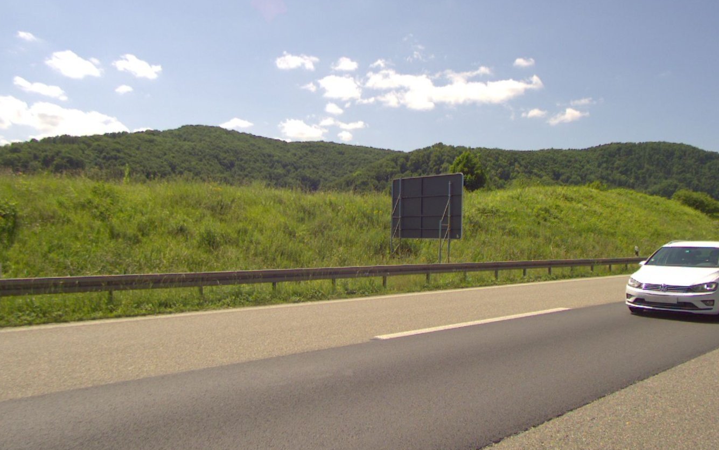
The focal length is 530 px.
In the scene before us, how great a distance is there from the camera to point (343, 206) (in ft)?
75.8

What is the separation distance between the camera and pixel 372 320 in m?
9.98

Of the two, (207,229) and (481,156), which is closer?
(207,229)

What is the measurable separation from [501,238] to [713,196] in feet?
223

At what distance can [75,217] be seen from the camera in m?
14.9

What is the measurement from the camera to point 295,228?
1994 centimetres

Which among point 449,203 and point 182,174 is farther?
point 449,203

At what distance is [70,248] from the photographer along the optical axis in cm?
1363

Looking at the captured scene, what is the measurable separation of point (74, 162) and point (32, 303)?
11.0 m

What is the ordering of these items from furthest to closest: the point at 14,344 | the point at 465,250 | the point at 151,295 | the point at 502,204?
the point at 502,204
the point at 465,250
the point at 151,295
the point at 14,344

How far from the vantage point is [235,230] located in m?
18.0

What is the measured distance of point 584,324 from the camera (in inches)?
381

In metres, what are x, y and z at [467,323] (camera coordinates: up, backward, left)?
(-1.71, -9.62, -1.94)

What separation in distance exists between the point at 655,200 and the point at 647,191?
9.47 ft

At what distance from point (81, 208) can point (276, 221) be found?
21.8ft

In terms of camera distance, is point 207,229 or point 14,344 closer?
point 14,344

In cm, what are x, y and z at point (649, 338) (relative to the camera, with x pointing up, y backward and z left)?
(-167, -825, -441)

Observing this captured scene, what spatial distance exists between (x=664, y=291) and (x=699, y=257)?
3.32 metres

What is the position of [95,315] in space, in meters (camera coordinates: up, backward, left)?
(-1.65, -9.98, 5.04)

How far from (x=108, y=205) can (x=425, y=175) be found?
460 inches

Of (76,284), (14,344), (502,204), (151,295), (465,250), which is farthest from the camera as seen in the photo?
(502,204)

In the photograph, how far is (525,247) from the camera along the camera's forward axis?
27.3m

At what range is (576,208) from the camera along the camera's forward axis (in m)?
39.2
